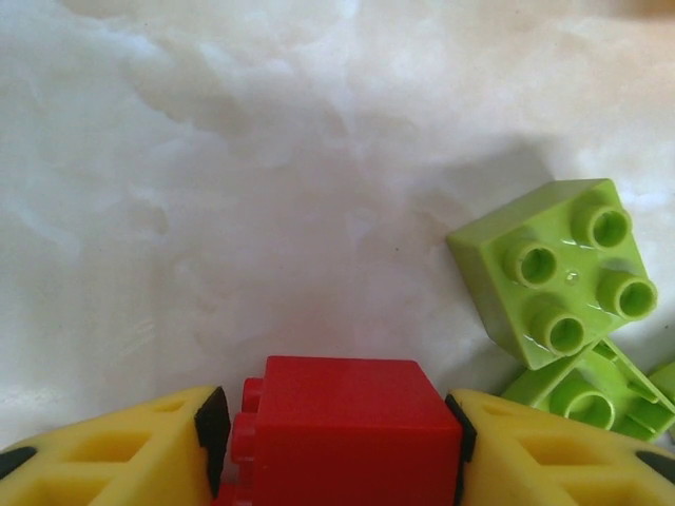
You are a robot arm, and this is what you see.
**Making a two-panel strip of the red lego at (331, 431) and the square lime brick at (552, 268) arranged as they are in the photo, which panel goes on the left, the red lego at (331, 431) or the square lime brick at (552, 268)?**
the red lego

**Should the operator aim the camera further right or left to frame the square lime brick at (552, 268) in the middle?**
right

